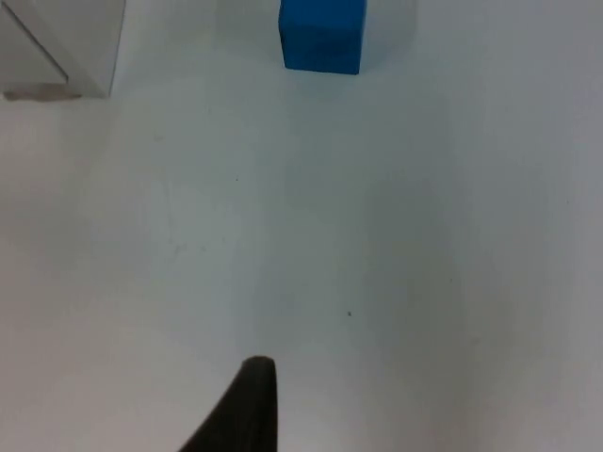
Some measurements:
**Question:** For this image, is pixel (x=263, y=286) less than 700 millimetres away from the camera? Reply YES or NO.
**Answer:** YES.

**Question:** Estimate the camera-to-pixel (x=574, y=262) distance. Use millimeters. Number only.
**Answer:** 339

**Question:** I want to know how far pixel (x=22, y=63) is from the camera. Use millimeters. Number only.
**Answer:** 340

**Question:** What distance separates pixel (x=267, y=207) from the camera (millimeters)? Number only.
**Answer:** 358

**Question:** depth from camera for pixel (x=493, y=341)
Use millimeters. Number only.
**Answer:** 330

